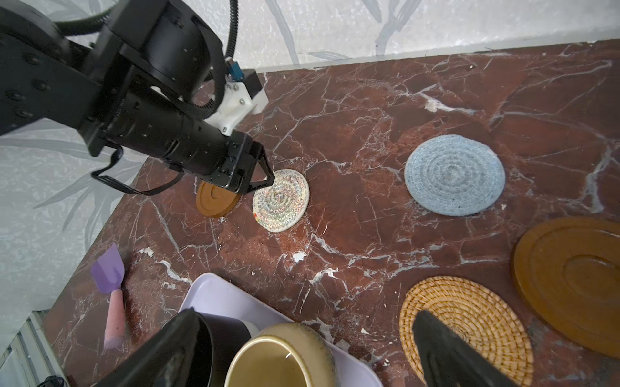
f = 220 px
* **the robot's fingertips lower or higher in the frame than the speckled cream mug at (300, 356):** Higher
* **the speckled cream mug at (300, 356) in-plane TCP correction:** Right 0 cm, then down 11 cm
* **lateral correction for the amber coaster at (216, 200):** Left
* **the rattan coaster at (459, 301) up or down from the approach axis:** Down
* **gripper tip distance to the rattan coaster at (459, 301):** 21 cm
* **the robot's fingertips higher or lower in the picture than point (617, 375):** Higher
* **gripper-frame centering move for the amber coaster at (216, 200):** Left 16 cm, then down 11 cm
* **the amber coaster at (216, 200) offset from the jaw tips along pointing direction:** 31 cm
